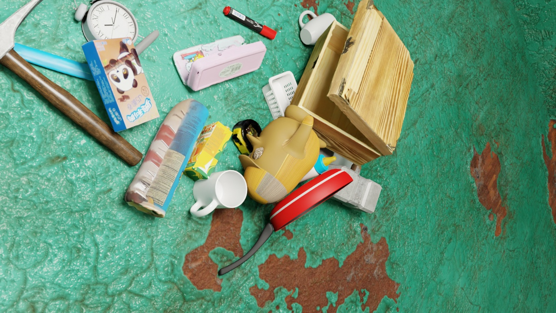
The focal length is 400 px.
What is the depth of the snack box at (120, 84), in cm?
69.3
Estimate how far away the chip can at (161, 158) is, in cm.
75.8
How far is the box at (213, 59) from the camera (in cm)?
87.1
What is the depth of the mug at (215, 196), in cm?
79.8
